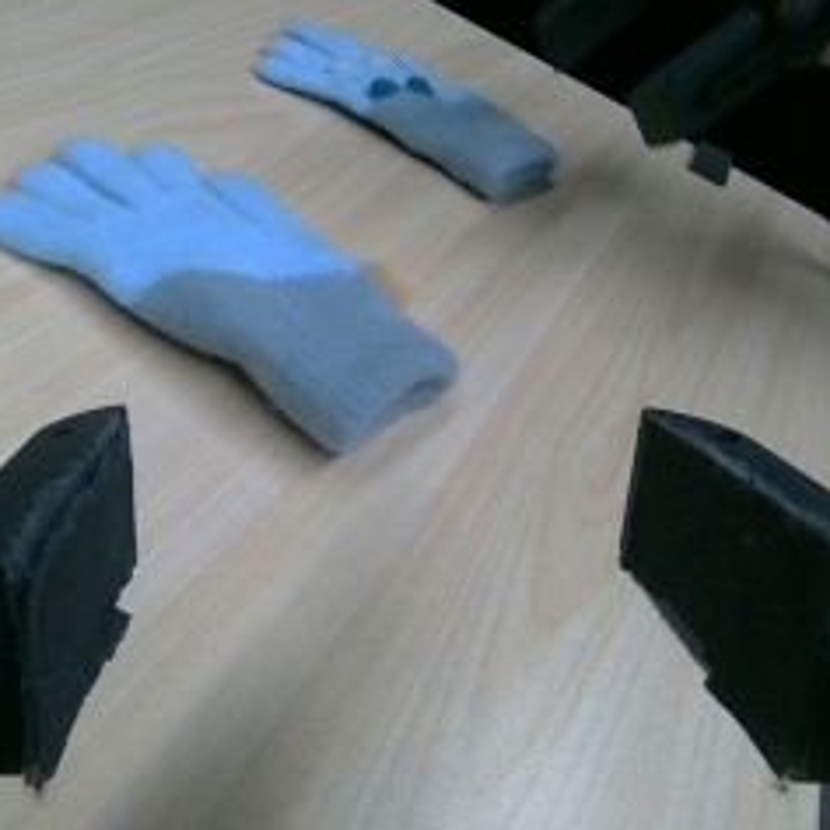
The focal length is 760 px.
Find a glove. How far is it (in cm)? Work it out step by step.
Pixel: (183, 239)
Edges: (42, 162), (433, 401)
Span in pixels = sqrt((433 - 42)**2 + (401 - 162)**2) = 458 px
Real span ~ 13.4 cm
Depth = focal length * real span / span in pixels = 760 * 13.4 / 458 = 22.2 cm
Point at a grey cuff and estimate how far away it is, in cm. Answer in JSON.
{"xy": [348, 365], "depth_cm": 18.2}
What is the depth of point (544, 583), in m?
0.18
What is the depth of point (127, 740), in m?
0.13
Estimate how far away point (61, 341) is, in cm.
18.7
